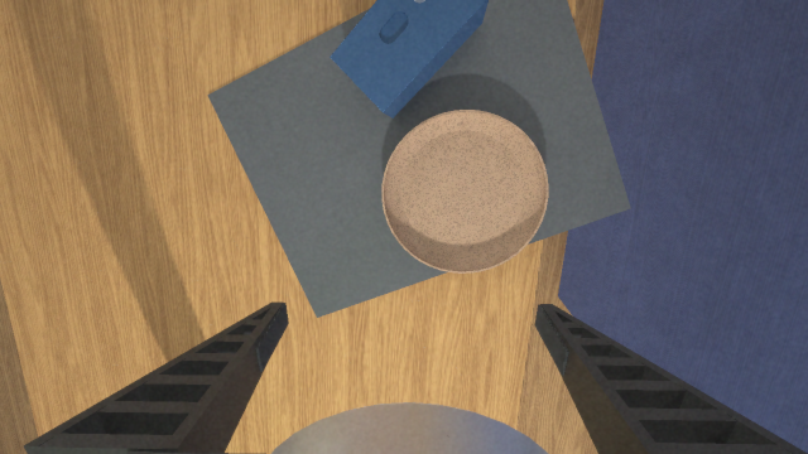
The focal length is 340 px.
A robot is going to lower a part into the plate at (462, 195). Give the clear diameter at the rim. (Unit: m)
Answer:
0.18
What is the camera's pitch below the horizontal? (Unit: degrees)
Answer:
75
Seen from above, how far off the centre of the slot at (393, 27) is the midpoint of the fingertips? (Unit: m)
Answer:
0.18
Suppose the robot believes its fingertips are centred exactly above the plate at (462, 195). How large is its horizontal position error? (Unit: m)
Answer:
0.04
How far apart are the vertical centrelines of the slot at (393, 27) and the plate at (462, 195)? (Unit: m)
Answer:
0.18
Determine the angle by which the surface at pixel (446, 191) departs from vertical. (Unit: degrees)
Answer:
90
